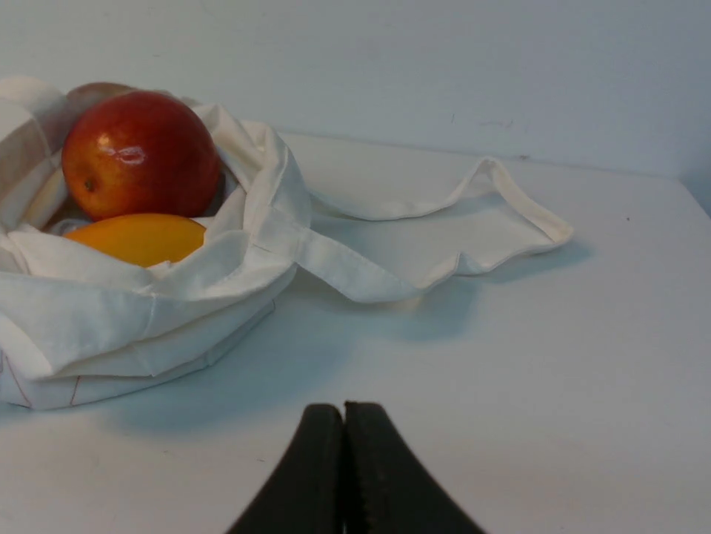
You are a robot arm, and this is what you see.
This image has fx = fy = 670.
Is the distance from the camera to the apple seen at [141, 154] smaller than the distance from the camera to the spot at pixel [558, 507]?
no
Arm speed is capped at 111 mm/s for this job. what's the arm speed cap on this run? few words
111 mm/s
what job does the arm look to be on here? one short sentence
It looks like packing or unpacking produce from a cloth bag.
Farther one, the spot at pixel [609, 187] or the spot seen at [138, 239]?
the spot at pixel [609, 187]
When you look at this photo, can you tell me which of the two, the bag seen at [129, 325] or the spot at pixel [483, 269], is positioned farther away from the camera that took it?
the spot at pixel [483, 269]
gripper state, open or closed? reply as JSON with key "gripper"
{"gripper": "closed"}
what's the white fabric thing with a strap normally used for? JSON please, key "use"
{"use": "carrying groceries or other items"}
